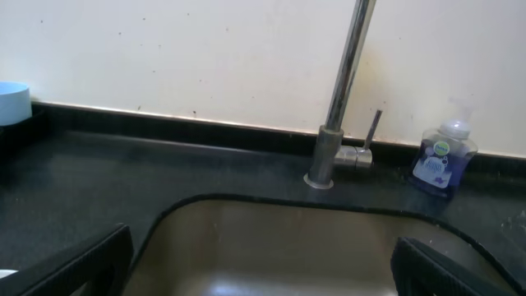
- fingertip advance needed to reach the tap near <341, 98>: 26.1 cm.
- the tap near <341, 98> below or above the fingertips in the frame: Above.
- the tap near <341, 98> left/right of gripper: Right.
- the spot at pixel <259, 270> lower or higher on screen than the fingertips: Lower.
